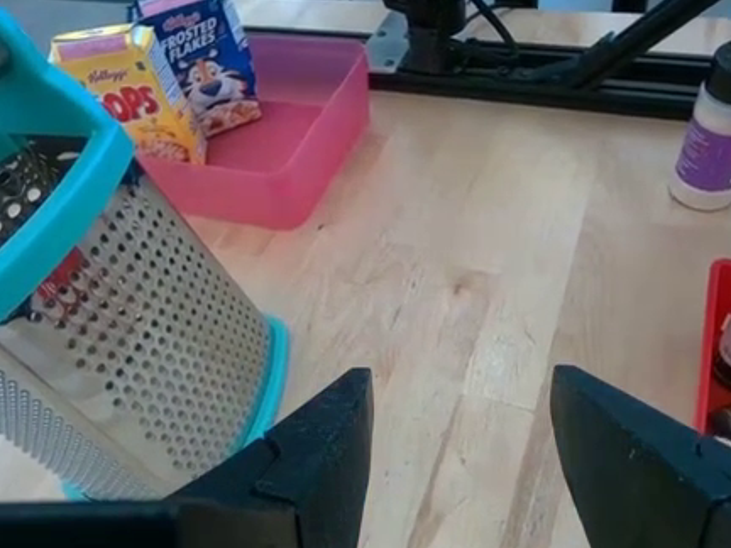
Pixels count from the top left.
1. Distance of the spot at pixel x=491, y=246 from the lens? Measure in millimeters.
406 millimeters.
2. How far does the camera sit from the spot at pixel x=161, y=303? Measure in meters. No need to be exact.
Around 0.27 meters.
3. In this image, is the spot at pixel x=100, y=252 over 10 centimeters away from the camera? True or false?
True
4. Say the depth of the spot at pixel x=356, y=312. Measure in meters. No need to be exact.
Depth: 0.39 meters.
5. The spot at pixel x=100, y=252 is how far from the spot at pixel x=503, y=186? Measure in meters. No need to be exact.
Somewhere around 0.31 meters.
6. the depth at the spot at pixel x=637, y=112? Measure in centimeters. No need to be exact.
About 47 centimeters from the camera.
